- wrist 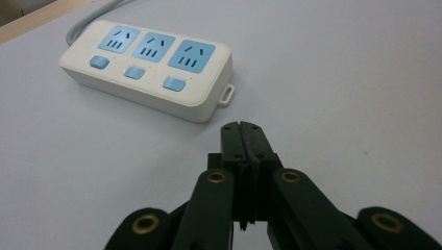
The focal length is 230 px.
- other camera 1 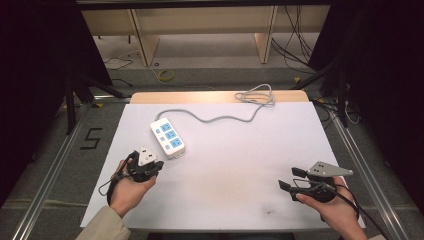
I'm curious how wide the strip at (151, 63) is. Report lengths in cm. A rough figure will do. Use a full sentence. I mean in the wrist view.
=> To fit around the strip at (151, 63), the fingers should spread 7 centimetres.
